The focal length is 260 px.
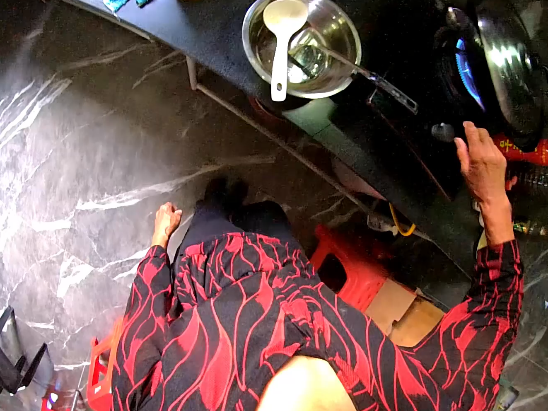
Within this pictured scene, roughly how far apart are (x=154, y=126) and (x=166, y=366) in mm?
1137

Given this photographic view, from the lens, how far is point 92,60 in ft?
2.947

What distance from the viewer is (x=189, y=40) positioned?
1.222 ft

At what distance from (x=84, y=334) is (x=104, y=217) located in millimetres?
985

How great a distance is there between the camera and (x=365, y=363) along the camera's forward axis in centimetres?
20.7

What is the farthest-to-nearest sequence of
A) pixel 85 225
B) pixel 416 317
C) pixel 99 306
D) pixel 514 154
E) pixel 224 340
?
1. pixel 99 306
2. pixel 85 225
3. pixel 416 317
4. pixel 514 154
5. pixel 224 340

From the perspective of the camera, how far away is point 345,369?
7.51 inches

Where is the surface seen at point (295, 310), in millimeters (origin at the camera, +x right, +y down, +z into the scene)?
(22, 110, 253)

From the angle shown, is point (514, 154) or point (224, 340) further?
point (514, 154)

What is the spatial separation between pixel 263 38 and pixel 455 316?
575mm

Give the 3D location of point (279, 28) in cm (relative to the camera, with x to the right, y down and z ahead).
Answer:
(0.6, -30.3, 36.1)

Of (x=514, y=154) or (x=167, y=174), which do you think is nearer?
(x=514, y=154)

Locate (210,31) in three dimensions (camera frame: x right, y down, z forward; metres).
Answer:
(-0.121, -0.318, 0.379)

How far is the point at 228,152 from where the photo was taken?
1177 mm

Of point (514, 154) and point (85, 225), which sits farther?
point (85, 225)

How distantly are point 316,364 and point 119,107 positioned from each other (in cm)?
129.0

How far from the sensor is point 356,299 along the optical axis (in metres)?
0.988

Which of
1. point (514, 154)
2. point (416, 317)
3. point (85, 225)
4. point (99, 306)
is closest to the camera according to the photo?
point (514, 154)

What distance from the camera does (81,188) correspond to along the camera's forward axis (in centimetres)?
103.0

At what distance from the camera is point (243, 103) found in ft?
3.466

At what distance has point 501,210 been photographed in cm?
27.0

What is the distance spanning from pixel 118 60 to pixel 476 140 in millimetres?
1403

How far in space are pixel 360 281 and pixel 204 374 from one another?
97.6cm
